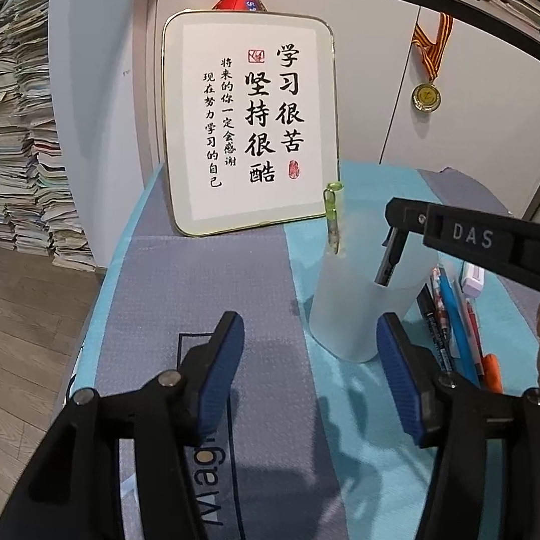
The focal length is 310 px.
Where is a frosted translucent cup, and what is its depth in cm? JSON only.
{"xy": [350, 304], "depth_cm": 18.8}
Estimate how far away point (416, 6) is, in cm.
45.7
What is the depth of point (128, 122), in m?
0.513
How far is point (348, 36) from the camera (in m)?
0.501
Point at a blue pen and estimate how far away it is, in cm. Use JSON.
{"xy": [450, 302], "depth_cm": 26.9}
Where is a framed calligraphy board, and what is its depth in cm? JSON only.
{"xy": [250, 125], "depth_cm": 29.7}
